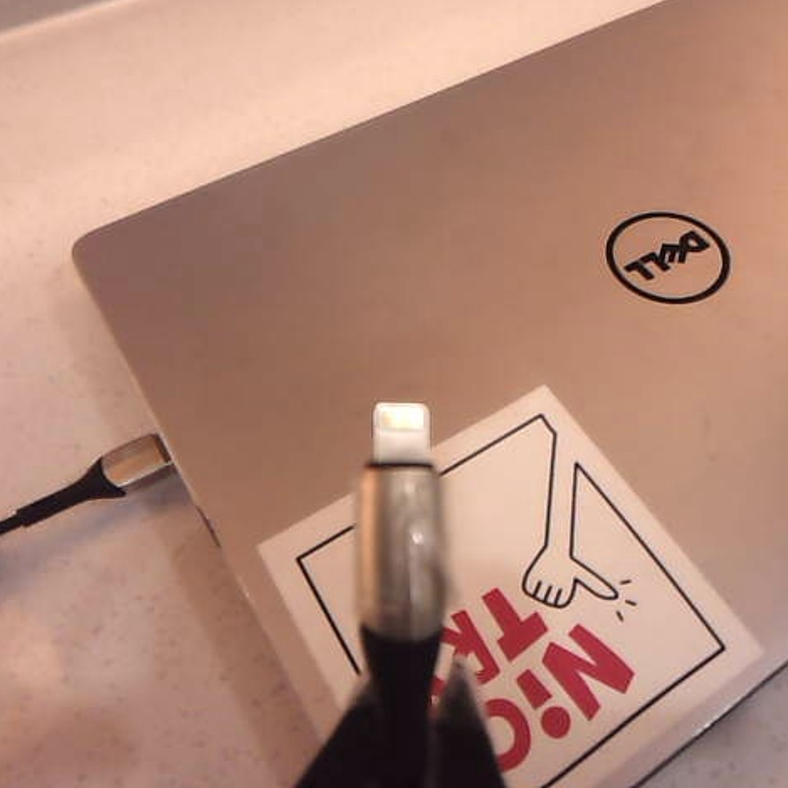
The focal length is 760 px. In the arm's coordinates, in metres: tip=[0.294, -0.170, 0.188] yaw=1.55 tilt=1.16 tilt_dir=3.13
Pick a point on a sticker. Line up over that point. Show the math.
Sticker: pixel (528, 620)
Where the gripper would land: below the image
Error right in the image ~ 0.016 m
Error up in the image ~ 0.040 m
Image right, in the arm's axes = (cos(yaw), sin(yaw)) = (cos(1.55), sin(1.55)) = (0.021, 1.000)
Image up, in the arm's axes = (-sin(yaw), cos(yaw)) = (-1.000, 0.021)
Move = error right * image right + error up * image up = 0.016 * (0.021, 1.000) + 0.040 * (-1.000, 0.021) = (-0.040, 0.017) m
New position = tip + move = (0.294, -0.170) + (-0.040, 0.017) = (0.254, -0.153) m
Length of the move = sqrt((-0.040)**2 + 0.017**2) = 0.043 m
Lined up before the move (within 0.02 m)? 0.043 >= 0.02, so no
